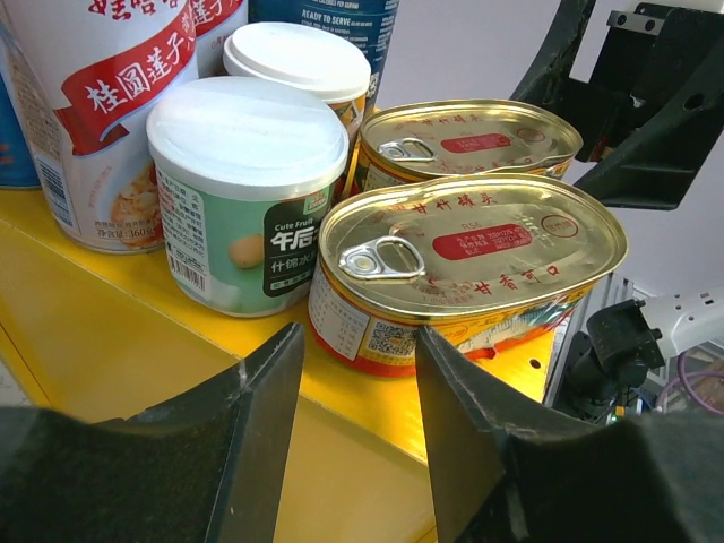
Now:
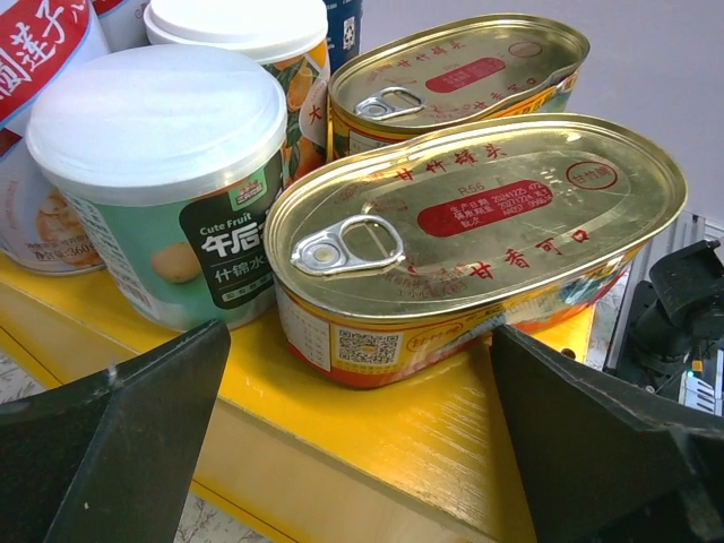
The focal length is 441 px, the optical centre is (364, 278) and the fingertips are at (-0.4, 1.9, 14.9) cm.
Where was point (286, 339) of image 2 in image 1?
[315, 331]
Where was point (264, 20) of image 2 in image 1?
[325, 69]
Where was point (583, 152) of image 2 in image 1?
[553, 207]
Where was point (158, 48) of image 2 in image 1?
[246, 79]
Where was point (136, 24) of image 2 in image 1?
[210, 52]
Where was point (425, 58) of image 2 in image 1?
[446, 122]
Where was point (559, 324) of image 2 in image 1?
[530, 341]
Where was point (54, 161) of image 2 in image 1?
[177, 156]
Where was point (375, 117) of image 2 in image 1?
[392, 157]
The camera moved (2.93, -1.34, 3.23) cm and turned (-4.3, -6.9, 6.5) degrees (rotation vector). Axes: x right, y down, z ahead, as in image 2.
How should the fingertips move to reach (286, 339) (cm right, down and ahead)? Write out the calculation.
In image 1: (315, 331)
Lens distortion: small
With the camera's turn undone = (315, 331) rotated by (4.3, 6.9, -6.5) degrees = (373, 300)
Shift in x = 373 - 286 = 87 px
Pixels from centre = 373 - 364 = 9 px
Depth = (focal length * move right - pixels from centre * move ahead) / shift = (441 * 2.93 - 9 * 3.23) / 87 = (1292.13 - 29.07) / 87 = 1263.06 / 87 = 14.5 cm
Right of the camera = (x - centre x) * depth / focal length = (286 - 364) * 14.5 / 441 = -2.6 cm
Down from the camera = (y - centre y) * depth / focal length = (339 - 278) * 14.5 / 441 = 2.0 cm
Offset = (right, down, depth) - fingertips = (-2.6, 2.0, 14.5) - (-0.4, 1.9, 14.9) = (-2.2, 0.1, -0.4) cm
Is that point where the fingertips would close? maybe
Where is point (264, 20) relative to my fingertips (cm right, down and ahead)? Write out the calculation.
In image 1: (325, 69)
Lens distortion: small
With the camera's turn undone = (325, 69) rotated by (4.3, 6.9, -6.5) degrees = (352, 32)
Shift in x = 352 - 264 = 88 px
Pixels from centre = 352 - 364 = -12 px
Depth = (focal length * move right - pixels from centre * move ahead) / shift = (441 * 2.93 - (-12) * 3.23) / 88 = (1292.13 - (-38.76)) / 88 = 1330.89 / 88 = 15.1 cm
Right of the camera = (x - centre x) * depth / focal length = (264 - 364) * 15.1 / 441 = -3.4 cm
Down from the camera = (y - centre y) * depth / focal length = (20 - 278) * 15.1 / 441 = -8.8 cm
Offset = (right, down, depth) - fingertips = (-3.4, -8.8, 15.1) - (-0.4, 1.9, 14.9) = (-3.0, -10.7, 0.2) cm
Is that point where the fingertips would close? no
